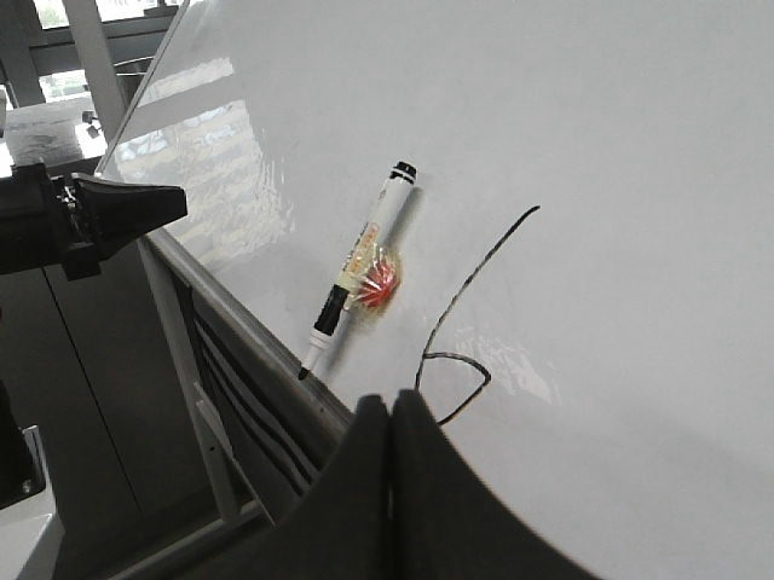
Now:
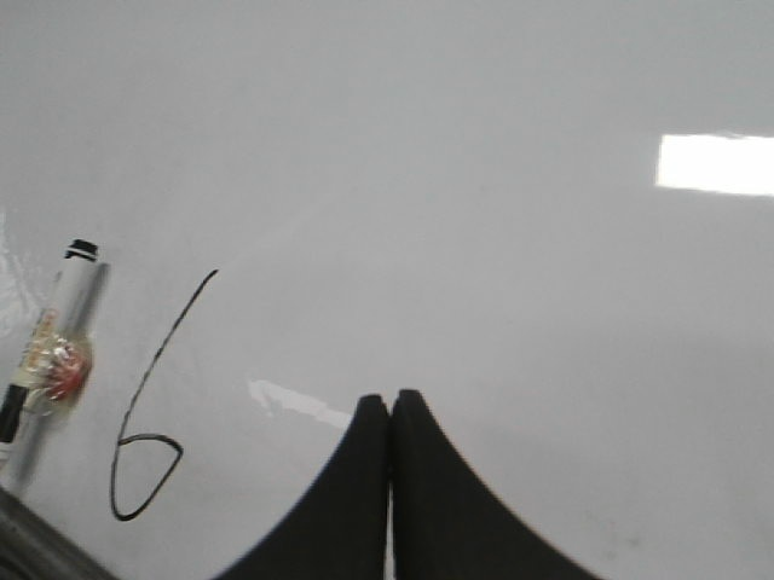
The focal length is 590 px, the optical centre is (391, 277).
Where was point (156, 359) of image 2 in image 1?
[466, 285]
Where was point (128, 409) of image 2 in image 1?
[435, 326]
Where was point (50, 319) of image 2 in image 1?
[372, 232]
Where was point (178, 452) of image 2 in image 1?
[485, 377]
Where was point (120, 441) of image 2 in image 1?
[425, 355]
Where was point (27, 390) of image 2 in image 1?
[347, 293]
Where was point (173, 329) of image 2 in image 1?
[486, 259]
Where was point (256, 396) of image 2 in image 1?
[577, 340]
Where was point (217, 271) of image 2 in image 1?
[538, 207]
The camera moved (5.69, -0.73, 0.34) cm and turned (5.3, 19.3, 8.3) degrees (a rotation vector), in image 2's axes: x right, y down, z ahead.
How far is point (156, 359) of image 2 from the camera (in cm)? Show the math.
Match in image 1: (466, 285)
Lens distortion: small
Without the rotation = (466, 285) rotated by (-5.3, -19.3, -8.3) degrees = (270, 344)
Shift in x = 270 − 156 = 114 px
Pixels from centre = 270 − 391 = -121 px
Depth = (focal length × move right − pixels from centre × move ahead) / shift = (590 × 5.69 − (-121) × 0.34) / 114 = (3357.1 − (-41.14)) / 114 = 3398.24 / 114 = 29.8 cm
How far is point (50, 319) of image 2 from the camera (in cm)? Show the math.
Match in image 1: (372, 232)
Lens distortion: small
Without the rotation = (372, 232) rotated by (-5.3, -19.3, -8.3) degrees = (161, 304)
Shift in x = 161 − 50 = 111 px
Pixels from centre = 161 − 391 = -230 px
Depth = (focal length × move right − pixels from centre × move ahead) / shift = (590 × 5.69 − (-230) × 0.34) / 111 = (3357.1 − (-78.2)) / 111 = 3435.3 / 111 = 30.9 cm
